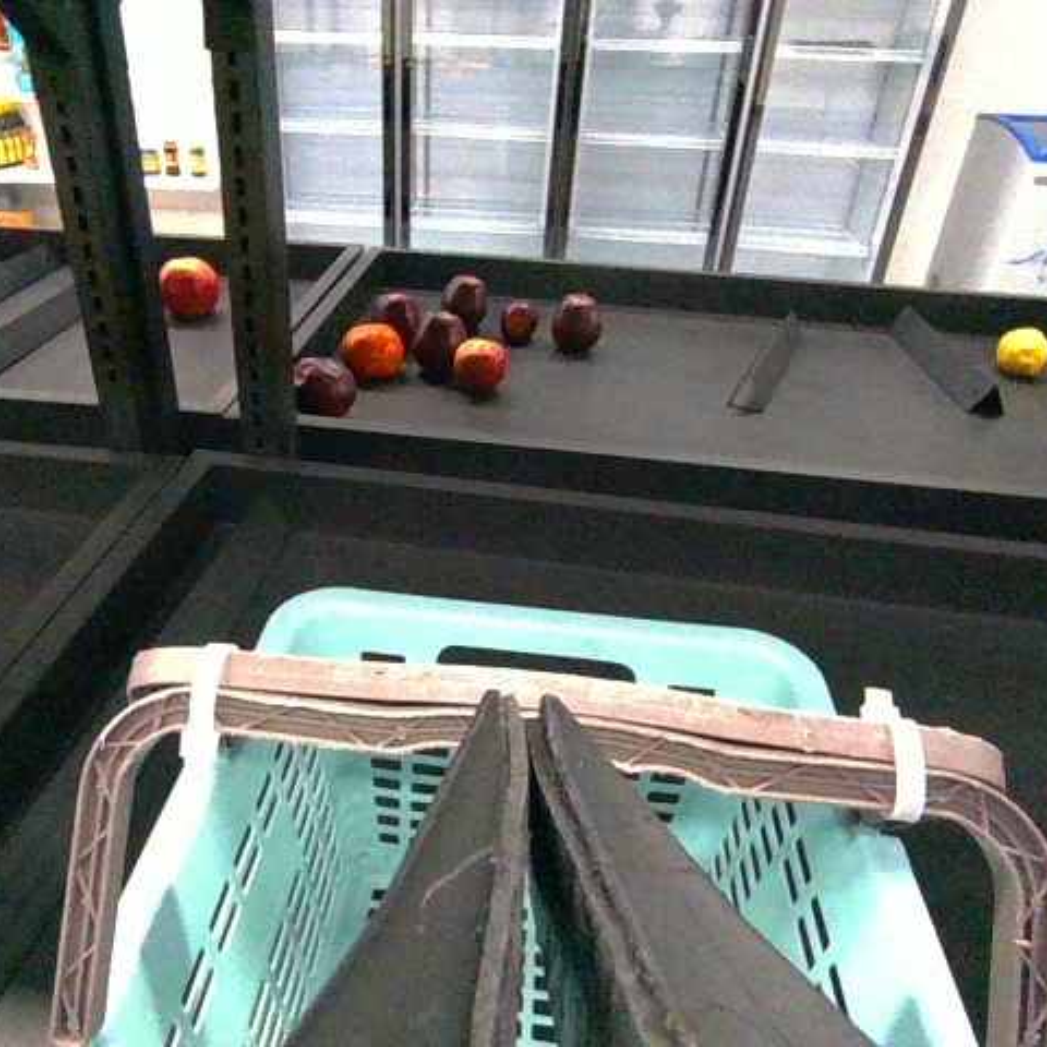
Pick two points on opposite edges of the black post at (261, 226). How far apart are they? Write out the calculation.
Actual size ≈ 5.1 cm
Edge pixels: (225, 229), (284, 225)
Size in the image = sqrt((284 - 225)^2 + (229 - 225)^2) = 59 px
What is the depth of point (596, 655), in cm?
45.9
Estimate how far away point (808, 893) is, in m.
0.374
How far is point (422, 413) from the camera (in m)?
1.169
